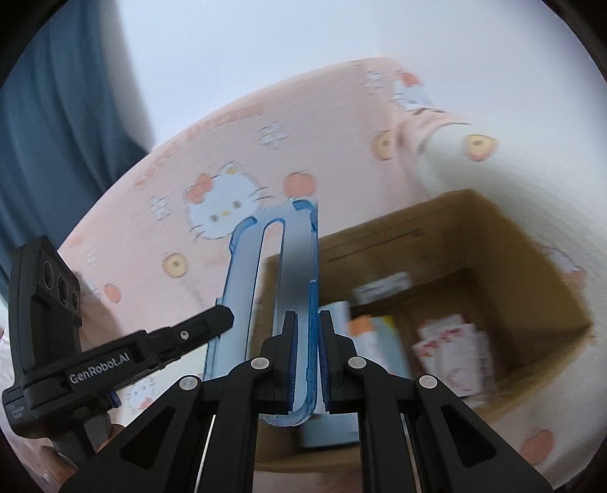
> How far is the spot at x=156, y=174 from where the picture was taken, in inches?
Roughly 16.7 inches from the viewpoint.
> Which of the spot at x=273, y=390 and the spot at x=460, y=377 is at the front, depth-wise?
The spot at x=273, y=390.
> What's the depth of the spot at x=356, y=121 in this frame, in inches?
17.0 inches from the camera.
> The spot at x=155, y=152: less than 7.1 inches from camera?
nope
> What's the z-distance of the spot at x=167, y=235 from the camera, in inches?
Depth: 18.9 inches.
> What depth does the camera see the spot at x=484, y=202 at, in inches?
Approximately 8.5 inches.
